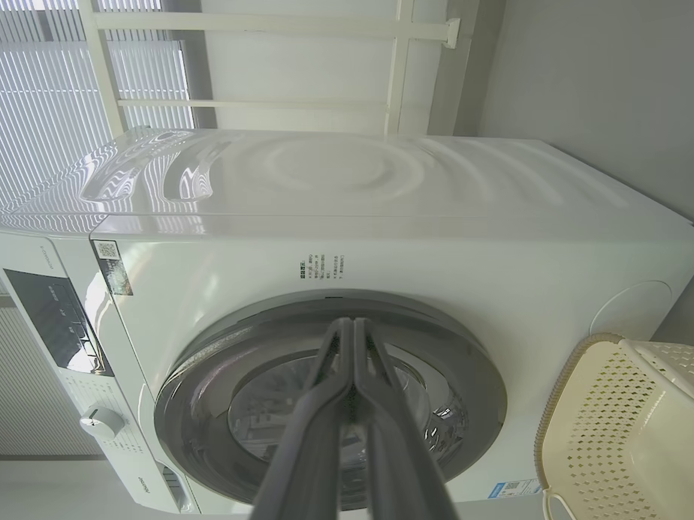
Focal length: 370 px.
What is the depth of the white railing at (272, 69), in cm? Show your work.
True size ≈ 84.6 cm
Edges: (93, 69), (405, 69)
Apparent size = 405 − 93 = 312 px
Distance = focal length × true size / apparent size = 370 × 84.6 / 312 = 100.3 cm
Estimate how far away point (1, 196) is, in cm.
119.9
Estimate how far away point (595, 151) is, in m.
0.605
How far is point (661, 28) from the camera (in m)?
0.472
